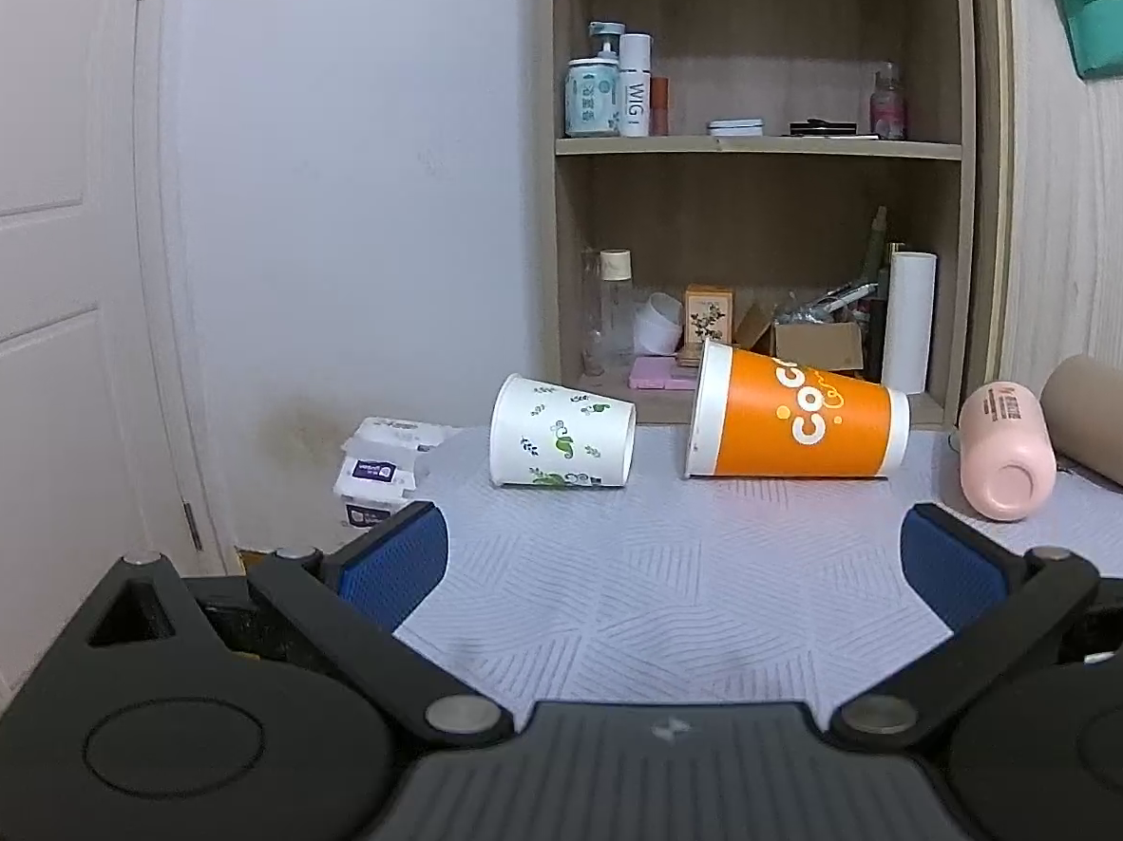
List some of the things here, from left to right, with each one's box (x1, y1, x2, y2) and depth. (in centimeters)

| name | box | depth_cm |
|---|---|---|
| white paper cup | [489, 375, 637, 488] | 40.9 |
| white paper cup | [634, 292, 682, 356] | 97.8 |
| orange paper cup | [686, 341, 911, 478] | 41.8 |
| white cylindrical roll | [882, 252, 937, 395] | 82.1 |
| pink bottle | [959, 382, 1056, 522] | 36.7 |

